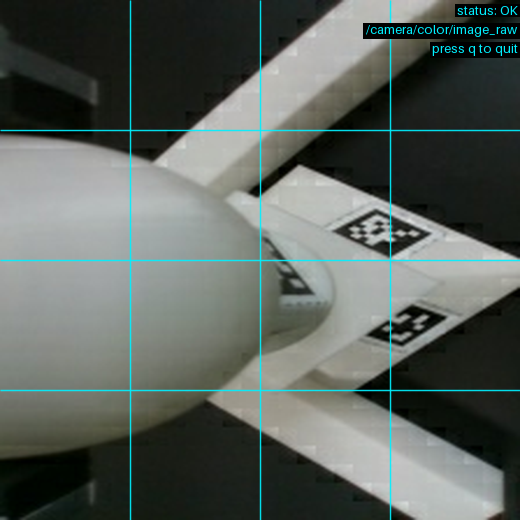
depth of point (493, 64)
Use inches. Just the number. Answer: 7.0
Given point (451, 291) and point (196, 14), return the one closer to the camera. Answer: point (451, 291)
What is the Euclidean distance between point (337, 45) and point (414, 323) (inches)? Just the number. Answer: 5.0
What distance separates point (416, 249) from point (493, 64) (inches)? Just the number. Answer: 3.7
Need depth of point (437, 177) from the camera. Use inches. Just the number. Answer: 7.2
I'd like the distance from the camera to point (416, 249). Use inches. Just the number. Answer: 6.6
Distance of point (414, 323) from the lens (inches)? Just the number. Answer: 6.8
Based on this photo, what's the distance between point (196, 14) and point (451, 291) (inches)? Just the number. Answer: 6.7
